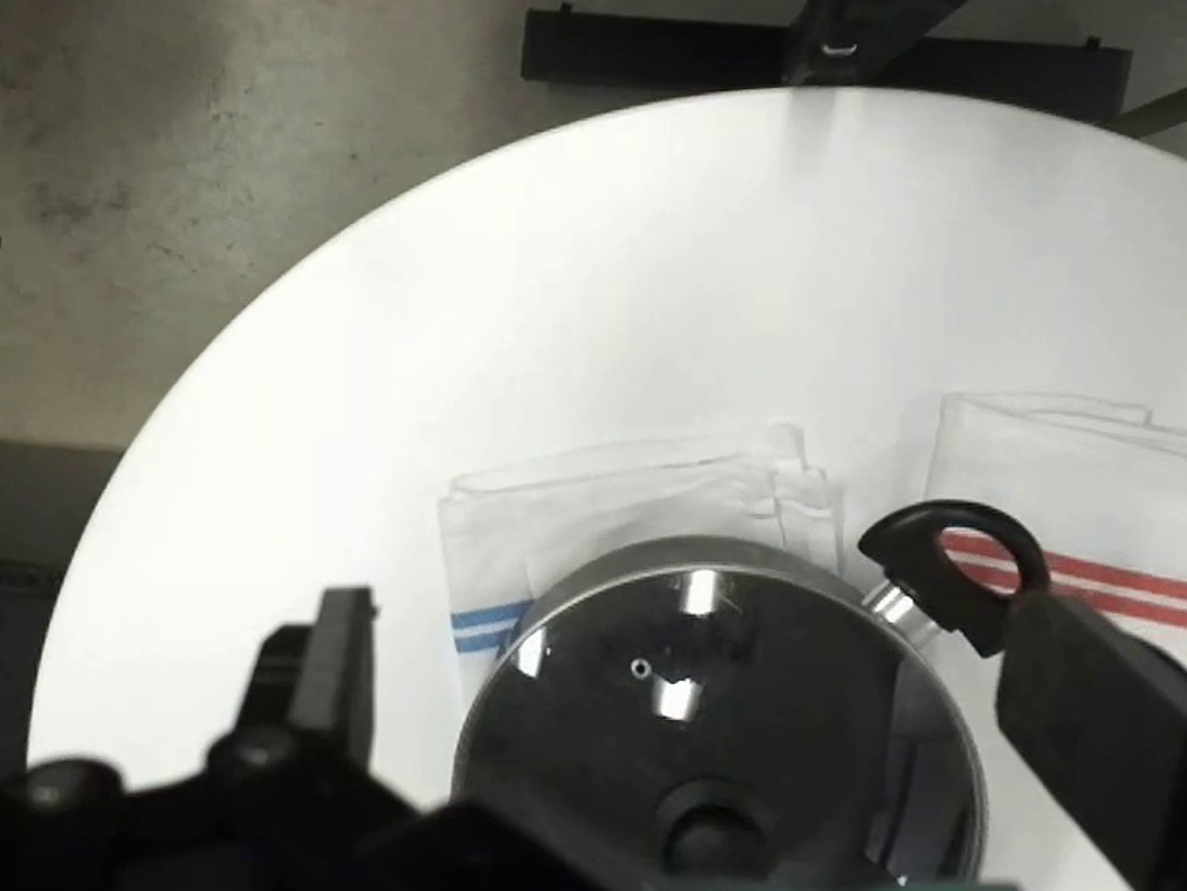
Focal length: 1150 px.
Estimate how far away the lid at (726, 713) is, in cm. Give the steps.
True size ≈ 23.1 cm
Edges: (467, 715), (958, 712)
Size in pixels = sqrt((958 - 467)^2 + (715 - 712)^2) = 491 px
Distance from the camera = focal length * true size / size in pixels = 1150 * 23.1 / 491 = 54.1 cm
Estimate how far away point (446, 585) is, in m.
0.679
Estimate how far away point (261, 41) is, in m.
1.534
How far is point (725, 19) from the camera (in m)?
1.422
